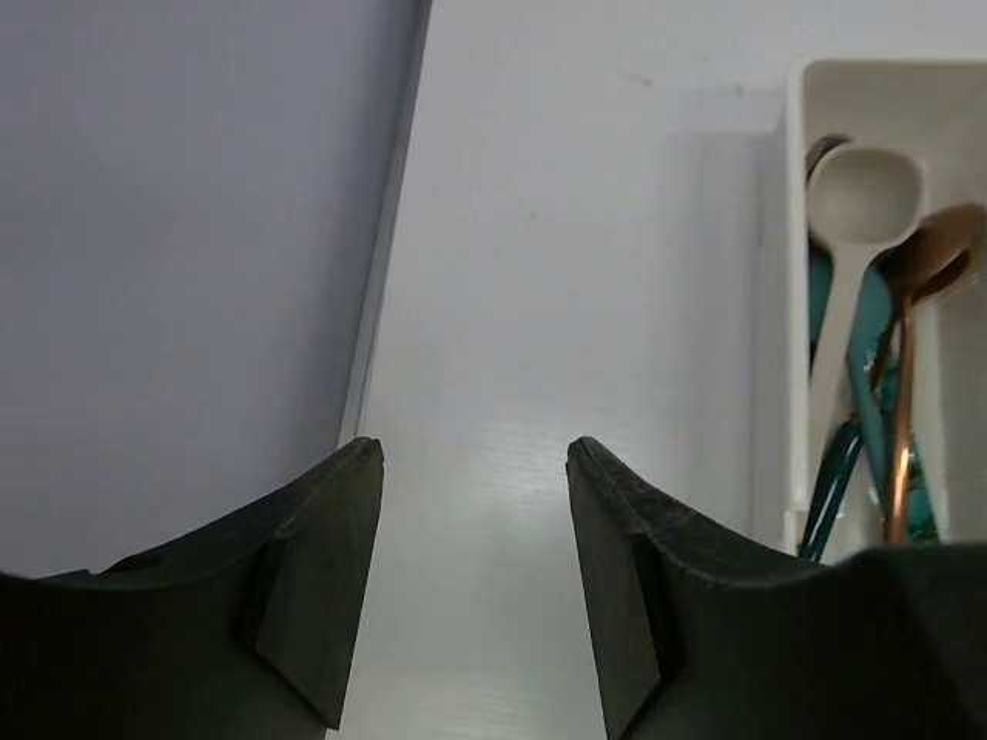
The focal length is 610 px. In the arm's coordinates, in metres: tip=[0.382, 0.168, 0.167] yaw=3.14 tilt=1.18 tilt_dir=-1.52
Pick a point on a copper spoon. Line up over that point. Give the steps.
Copper spoon: pixel (933, 258)
Spot straight below the gripper: (527, 500)
Error right in the image ≈ 0.184 m
Error up in the image ≈ 0.096 m
Image right, in the arm's axes = (cos(yaw), sin(yaw)) = (cos(3.14), sin(3.14)) = (-1.000, 0.002)
Image up, in the arm's axes = (-sin(yaw), cos(yaw)) = (-0.002, -1.000)
Move = error right × image right + error up × image up = 0.184 × (-1.000, 0.002) + 0.096 × (-0.002, -1.000) = (-0.184, -0.096) m
New position = tip + move = (0.382, 0.168) + (-0.184, -0.096) = (0.198, 0.072) m
Length of the move = √((-0.184)² + (-0.096)²) = 0.208 m
Already lined up (within 0.02 m)? 0.208 ≥ 0.02, so no
